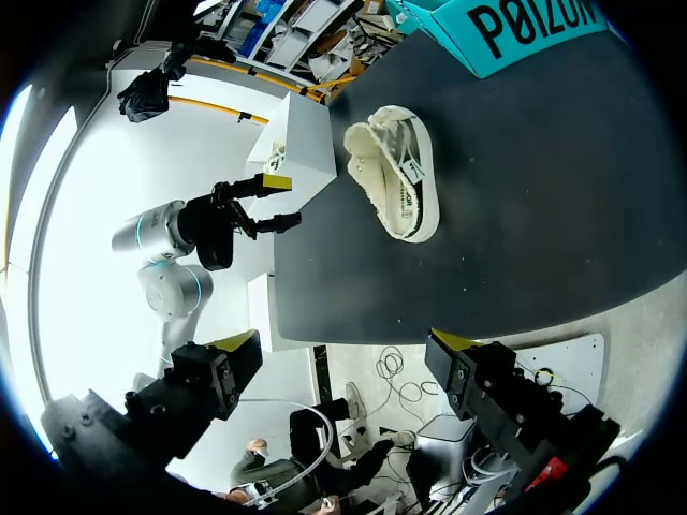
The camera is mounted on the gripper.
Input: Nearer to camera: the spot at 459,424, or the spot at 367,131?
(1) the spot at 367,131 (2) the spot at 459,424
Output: (1)
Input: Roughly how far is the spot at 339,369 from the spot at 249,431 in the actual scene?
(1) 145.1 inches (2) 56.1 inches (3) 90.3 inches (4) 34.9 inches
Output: (4)
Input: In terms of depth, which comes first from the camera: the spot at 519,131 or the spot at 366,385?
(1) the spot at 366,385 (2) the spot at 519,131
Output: (2)
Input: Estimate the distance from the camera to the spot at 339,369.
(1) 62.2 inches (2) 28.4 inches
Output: (1)
